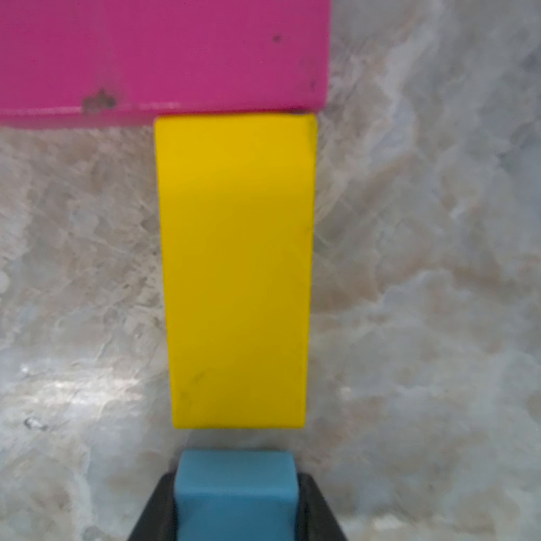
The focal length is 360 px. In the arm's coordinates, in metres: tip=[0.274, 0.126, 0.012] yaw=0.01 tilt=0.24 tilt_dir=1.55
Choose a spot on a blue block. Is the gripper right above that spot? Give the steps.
Blue block: at (237, 488)
Spot straight below the gripper: (247, 494)
Error right in the picture ≈ -0.003 m
Error up in the picture ≈ 0.012 m
Picture right, in the arm's axes = (cos(yaw), sin(yaw)) = (cos(0.01), sin(0.01)) = (1.000, 0.010)
Picture up, in the arm's axes = (-sin(yaw), cos(yaw)) = (-0.010, 1.000)
Move = error right × picture right + error up × picture up = -0.003 × (1.000, 0.010) + 0.012 × (-0.010, 1.000) = (-0.003, 0.012) m
Goal = tip + move = (0.274, 0.126) + (-0.003, 0.012) = (0.271, 0.138) m
Length of the move = √((-0.003)² + 0.012²) = 0.012 m
Lined up (within 0.02 m)? 0.012 < 0.02, so yes
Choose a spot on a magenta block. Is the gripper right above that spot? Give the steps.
Magenta block: at (81, 48)
Spot straight below the gripper: (247, 494)
Error right in the picture ≈ -0.029 m
Error up in the picture ≈ 0.094 m
Picture right, in the arm's axes = (cos(yaw), sin(yaw)) = (cos(0.01), sin(0.01)) = (1.000, 0.010)
Picture up, in the arm's axes = (-sin(yaw), cos(yaw)) = (-0.010, 1.000)
Move = error right × picture right + error up × picture up = -0.029 × (1.000, 0.010) + 0.094 × (-0.010, 1.000) = (-0.030, 0.094) m
Goal = tip + move = (0.274, 0.126) + (-0.030, 0.094) = (0.244, 0.220) m
Length of the move = √((-0.030)² + 0.094²) = 0.099 m
Lined up (within 0.02 m)? 0.099 ≥ 0.02, so no
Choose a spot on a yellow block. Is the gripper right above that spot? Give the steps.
Yellow block: at (233, 163)
Spot straight below the gripper: (247, 494)
Error right in the picture ≈ -0.003 m
Error up in the picture ≈ 0.077 m
Picture right, in the arm's axes = (cos(yaw), sin(yaw)) = (cos(0.01), sin(0.01)) = (1.000, 0.010)
Picture up, in the arm's axes = (-sin(yaw), cos(yaw)) = (-0.010, 1.000)
Move = error right × picture right + error up × picture up = -0.003 × (1.000, 0.010) + 0.077 × (-0.010, 1.000) = (-0.004, 0.077) m
Goal = tip + move = (0.274, 0.126) + (-0.004, 0.077) = (0.270, 0.203) m
Length of the move = √((-0.004)² + 0.077²) = 0.077 m
Lined up (within 0.02 m)? 0.077 ≥ 0.02, so no
